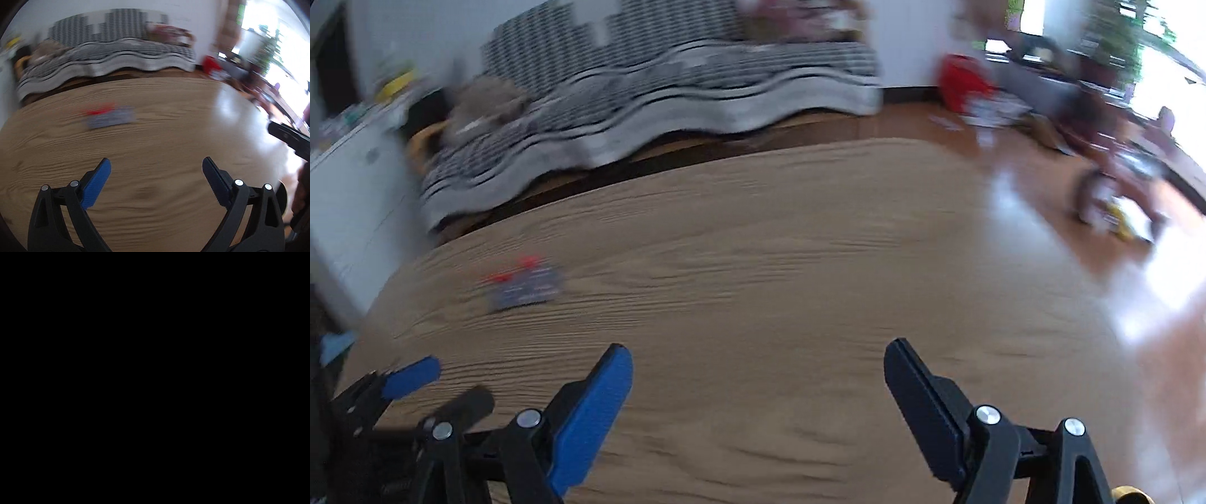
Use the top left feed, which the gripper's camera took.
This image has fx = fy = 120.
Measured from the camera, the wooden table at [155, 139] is 24 centimeters away.
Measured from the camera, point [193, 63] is 102 centimeters away.
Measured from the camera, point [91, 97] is 32 centimeters away.
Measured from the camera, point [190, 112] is 32 centimeters away.
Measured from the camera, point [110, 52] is 71 centimeters away.
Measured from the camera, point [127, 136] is 24 centimeters away.
